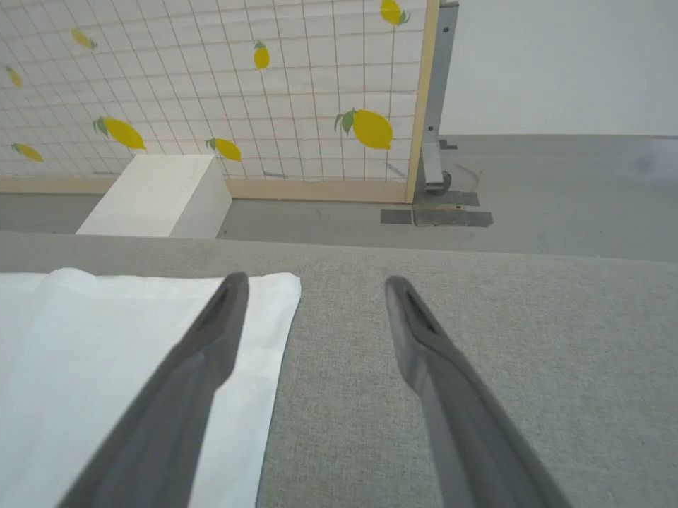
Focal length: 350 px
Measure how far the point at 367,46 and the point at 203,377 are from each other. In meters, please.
0.665 meters

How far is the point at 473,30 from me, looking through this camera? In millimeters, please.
736 millimeters

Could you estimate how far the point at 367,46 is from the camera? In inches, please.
23.9 inches

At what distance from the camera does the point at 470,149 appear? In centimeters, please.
96.2 centimeters

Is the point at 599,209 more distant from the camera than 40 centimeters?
Yes

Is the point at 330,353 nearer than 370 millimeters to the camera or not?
Yes

